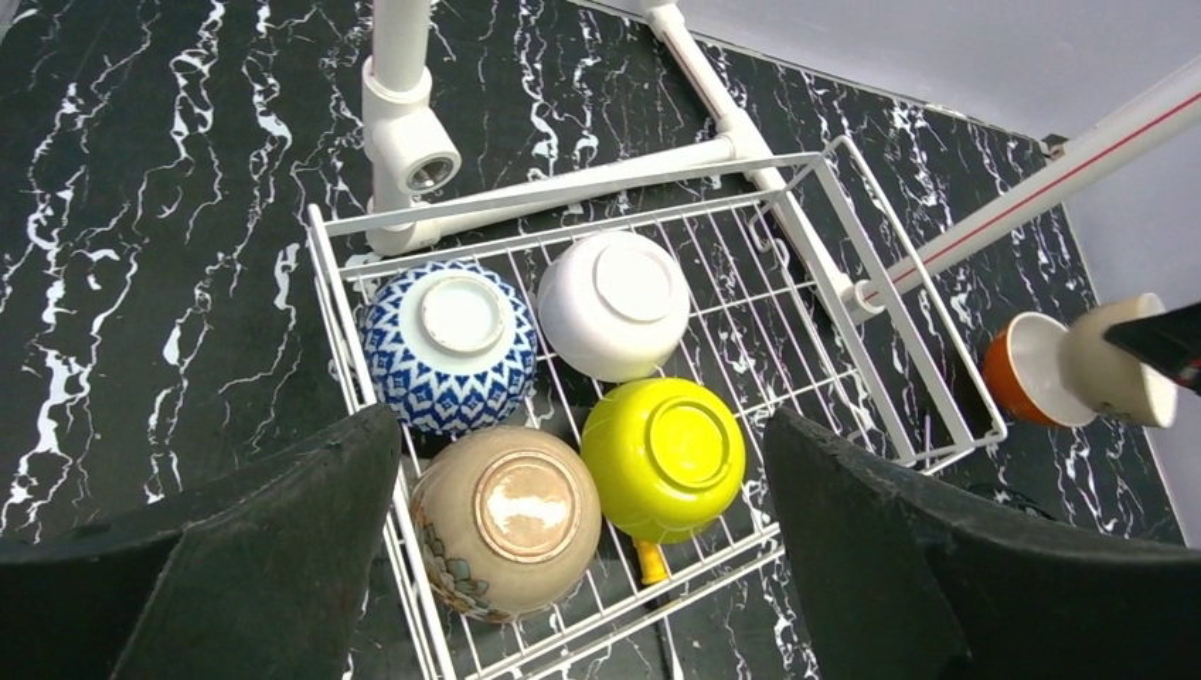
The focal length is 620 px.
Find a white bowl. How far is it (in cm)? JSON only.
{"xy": [611, 286], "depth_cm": 39.7}
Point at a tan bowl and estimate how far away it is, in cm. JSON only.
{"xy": [506, 503], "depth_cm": 31.6}
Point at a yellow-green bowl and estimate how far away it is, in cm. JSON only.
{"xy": [660, 442], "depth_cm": 37.2}
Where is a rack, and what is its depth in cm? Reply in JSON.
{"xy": [735, 244], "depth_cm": 58.1}
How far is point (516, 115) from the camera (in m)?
0.55
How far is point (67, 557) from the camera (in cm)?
5.7
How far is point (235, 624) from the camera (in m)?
0.08
